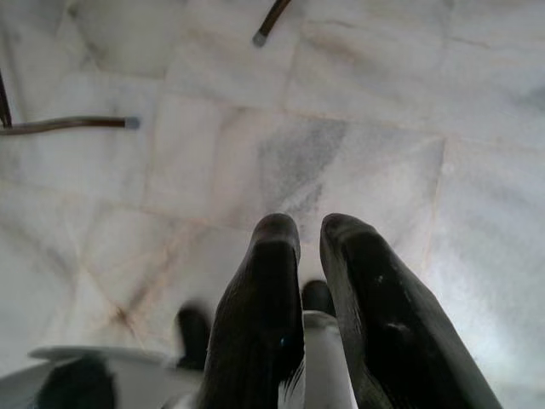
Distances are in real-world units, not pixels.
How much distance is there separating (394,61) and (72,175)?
2.466ft

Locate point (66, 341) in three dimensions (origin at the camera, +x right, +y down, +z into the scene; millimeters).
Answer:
(-435, 298, 719)

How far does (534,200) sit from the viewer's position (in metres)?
0.593

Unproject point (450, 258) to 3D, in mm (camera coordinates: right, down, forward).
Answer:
(314, 104, 604)

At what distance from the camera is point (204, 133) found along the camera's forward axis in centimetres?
73.2

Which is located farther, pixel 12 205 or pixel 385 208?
pixel 12 205

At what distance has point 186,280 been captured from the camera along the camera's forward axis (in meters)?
0.684

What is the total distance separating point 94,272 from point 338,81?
64.8cm

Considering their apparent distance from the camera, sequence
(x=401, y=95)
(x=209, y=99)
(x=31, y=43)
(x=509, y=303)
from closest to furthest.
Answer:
(x=509, y=303), (x=401, y=95), (x=209, y=99), (x=31, y=43)

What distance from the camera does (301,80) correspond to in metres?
0.704

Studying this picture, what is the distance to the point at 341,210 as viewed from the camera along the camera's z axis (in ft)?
2.119

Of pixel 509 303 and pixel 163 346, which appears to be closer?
pixel 509 303

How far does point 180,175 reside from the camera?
72.6 cm

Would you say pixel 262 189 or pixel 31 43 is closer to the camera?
pixel 262 189

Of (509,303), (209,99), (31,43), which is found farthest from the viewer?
(31,43)

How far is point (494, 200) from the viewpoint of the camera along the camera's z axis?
604 mm

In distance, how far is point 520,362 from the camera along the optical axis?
56.7cm

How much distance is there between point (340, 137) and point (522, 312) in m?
0.436

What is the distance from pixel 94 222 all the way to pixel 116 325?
0.228 m

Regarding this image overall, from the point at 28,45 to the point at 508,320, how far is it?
1240 millimetres

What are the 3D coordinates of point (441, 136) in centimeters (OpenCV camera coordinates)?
(31.4, -11.8, 63.4)

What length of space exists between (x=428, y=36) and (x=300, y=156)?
1.129 feet

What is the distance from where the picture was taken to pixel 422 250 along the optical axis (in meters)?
0.613
